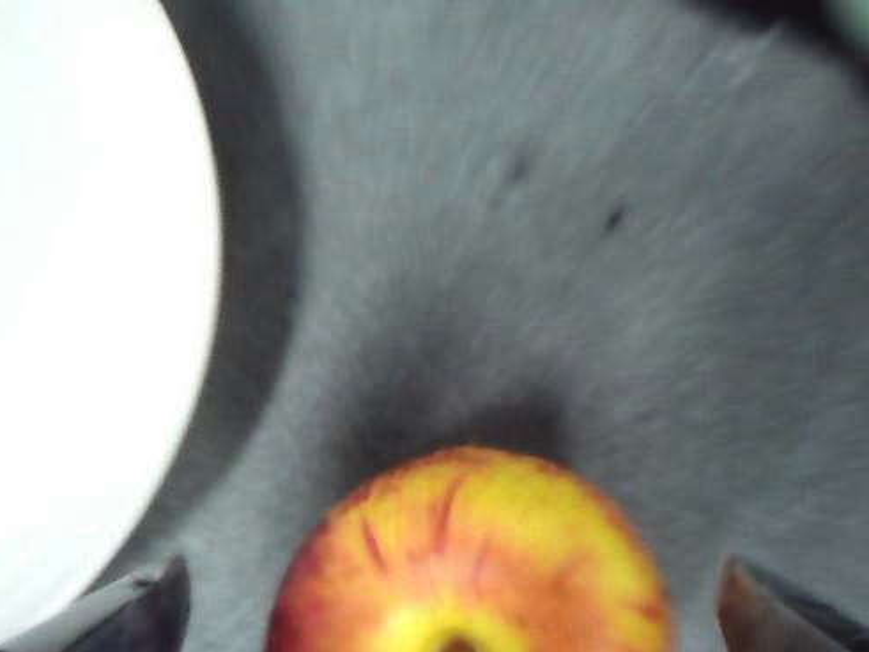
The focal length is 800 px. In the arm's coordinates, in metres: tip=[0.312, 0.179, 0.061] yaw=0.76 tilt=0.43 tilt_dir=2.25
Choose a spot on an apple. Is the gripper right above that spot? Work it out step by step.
Apple: at (471, 647)
Where the gripper would land: (457, 577)
Error right in the image: about 0.002 m
Error up in the image: about -0.008 m
Image right, in the arm's axes = (cos(yaw), sin(yaw)) = (cos(0.76), sin(0.76)) = (0.725, 0.689)
Image up, in the arm's axes = (-sin(yaw), cos(yaw)) = (-0.689, 0.725)
Move = error right * image right + error up * image up = 0.002 * (0.725, 0.689) + (-0.008) * (-0.689, 0.725) = (0.007, -0.004) m
New position = tip + move = (0.312, 0.179) + (0.007, -0.004) = (0.319, 0.175) m
Length of the move = sqrt(0.007^2 + (-0.004)^2) = 0.008 m
Lined up (within 0.02 m)? 0.008 < 0.02, so yes
